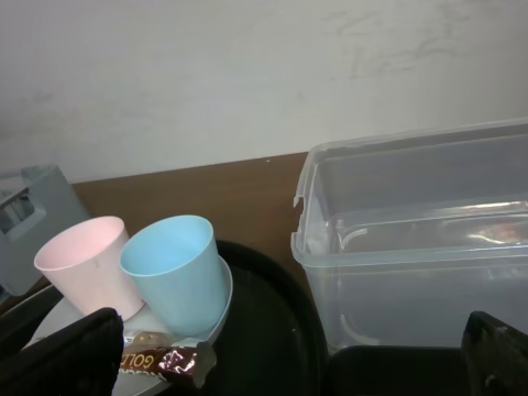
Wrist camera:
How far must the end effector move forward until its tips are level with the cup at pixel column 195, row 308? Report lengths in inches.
5.6 in.
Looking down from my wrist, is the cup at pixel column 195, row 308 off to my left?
Yes.
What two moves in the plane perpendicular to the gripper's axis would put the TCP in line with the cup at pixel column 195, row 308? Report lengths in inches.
Left 2.9 in, down 4.8 in.
